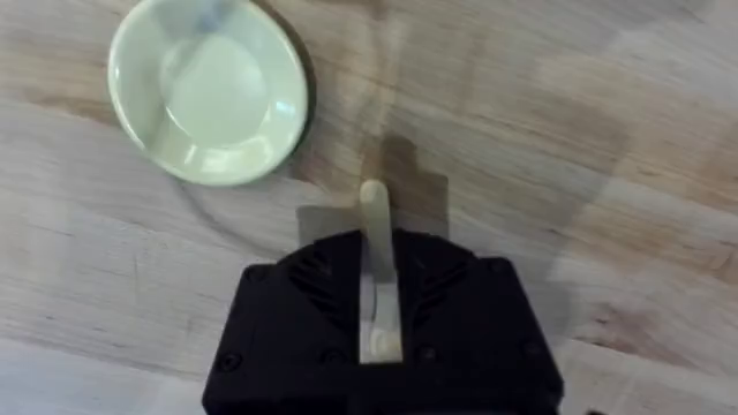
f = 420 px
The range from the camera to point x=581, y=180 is 19.6 cm.
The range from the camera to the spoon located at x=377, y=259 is 21.5 cm.
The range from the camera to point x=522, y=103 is 18.1 cm.
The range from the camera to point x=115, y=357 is 23.6 cm.
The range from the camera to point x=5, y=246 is 20.8 cm.
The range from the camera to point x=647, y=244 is 20.9 cm.
